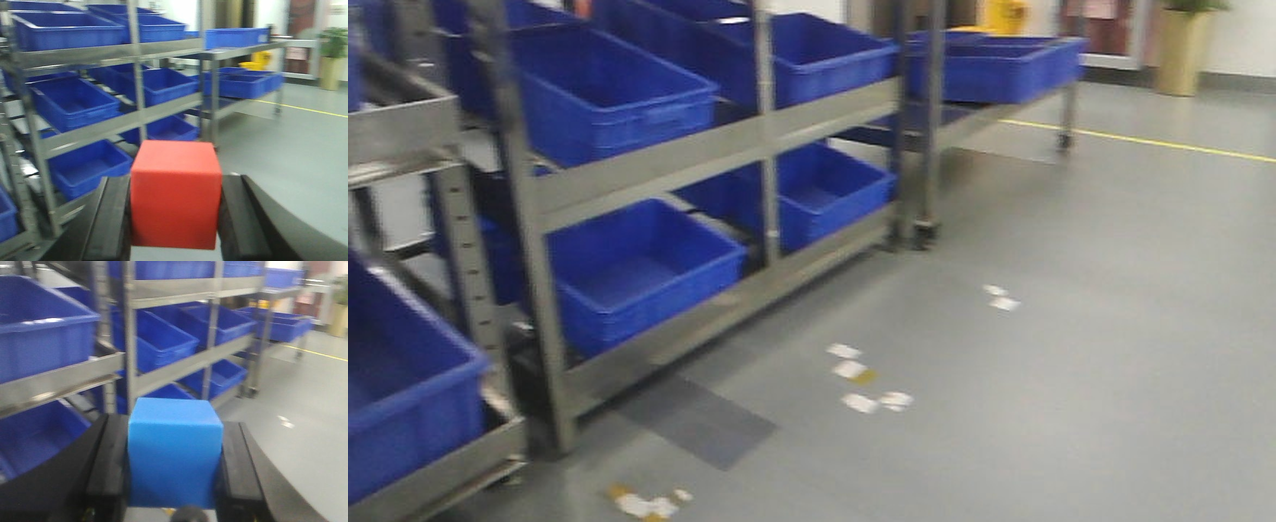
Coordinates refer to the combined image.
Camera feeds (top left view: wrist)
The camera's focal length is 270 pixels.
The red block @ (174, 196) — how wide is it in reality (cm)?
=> 3
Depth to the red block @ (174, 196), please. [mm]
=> 97
